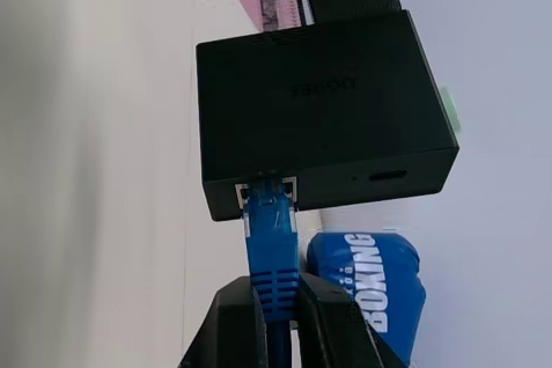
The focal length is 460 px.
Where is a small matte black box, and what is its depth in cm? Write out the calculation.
Location: (331, 104)
Opposite edges: (200, 130), (440, 99)
Span in pixels = √((440 - 200)² + (130 - 99)²) = 242 px
Physical span ≈ 5.5 cm
Depth = focal length · physical span / span in pixels = 460 · 5.5 / 242 = 10.5 cm
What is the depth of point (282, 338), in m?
0.090
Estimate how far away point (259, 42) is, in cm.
11.4
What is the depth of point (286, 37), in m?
0.120
